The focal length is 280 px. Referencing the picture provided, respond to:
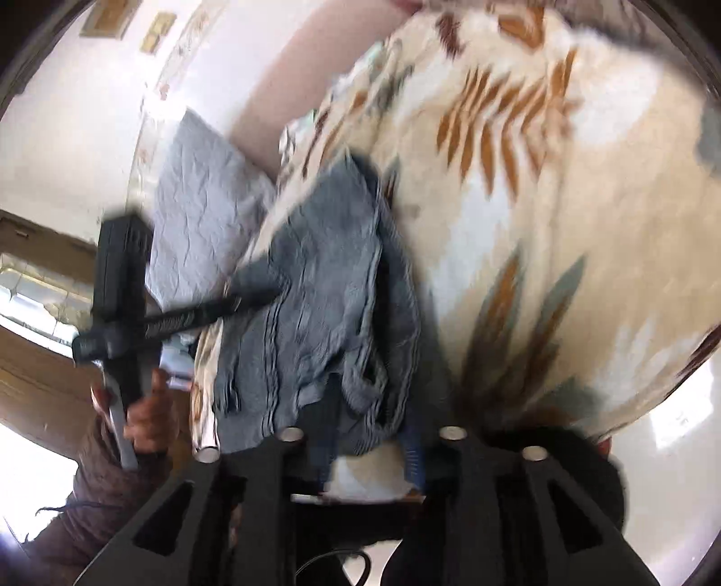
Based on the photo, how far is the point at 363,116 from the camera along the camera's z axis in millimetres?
269

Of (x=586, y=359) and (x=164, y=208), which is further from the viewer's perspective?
(x=164, y=208)

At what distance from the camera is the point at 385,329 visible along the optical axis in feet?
0.477

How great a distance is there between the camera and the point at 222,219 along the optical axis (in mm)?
538

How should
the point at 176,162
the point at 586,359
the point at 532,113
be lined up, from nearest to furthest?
the point at 586,359 → the point at 532,113 → the point at 176,162

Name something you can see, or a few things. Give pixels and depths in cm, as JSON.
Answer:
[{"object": "grey quilted pillow", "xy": [203, 203], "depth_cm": 53.5}, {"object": "pants", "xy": [325, 280], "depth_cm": 18.8}]

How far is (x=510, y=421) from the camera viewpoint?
11.8 centimetres

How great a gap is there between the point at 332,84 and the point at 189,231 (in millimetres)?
501

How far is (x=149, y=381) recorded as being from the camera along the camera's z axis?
16.1cm

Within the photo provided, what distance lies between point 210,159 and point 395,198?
548 mm

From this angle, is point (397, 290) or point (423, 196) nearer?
point (397, 290)

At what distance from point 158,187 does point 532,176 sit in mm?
826

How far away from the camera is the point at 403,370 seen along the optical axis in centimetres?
13.1

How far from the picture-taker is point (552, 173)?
0.106 m

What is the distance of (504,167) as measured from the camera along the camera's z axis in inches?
5.19

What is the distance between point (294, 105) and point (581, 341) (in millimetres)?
734

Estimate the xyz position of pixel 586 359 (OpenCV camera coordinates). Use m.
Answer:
(0.097, 0.022, 0.092)

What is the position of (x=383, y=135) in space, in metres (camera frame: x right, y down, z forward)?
(0.020, -0.192, 0.262)
